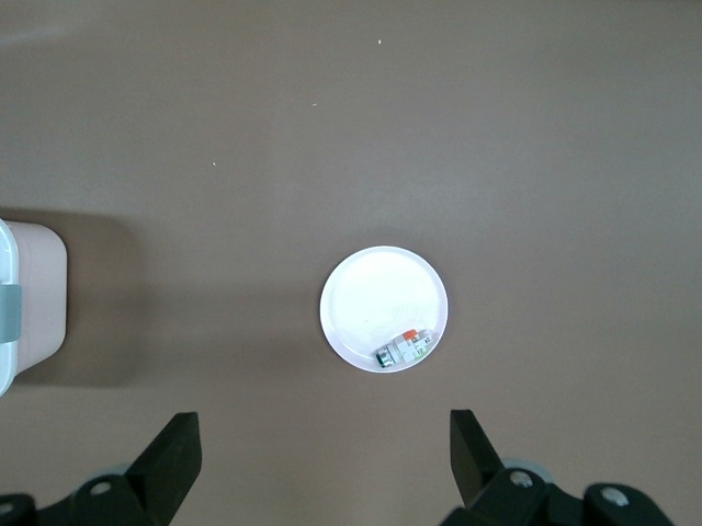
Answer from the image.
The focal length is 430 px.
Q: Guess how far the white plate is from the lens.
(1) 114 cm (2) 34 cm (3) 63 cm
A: (3)
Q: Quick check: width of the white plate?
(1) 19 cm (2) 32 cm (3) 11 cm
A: (1)
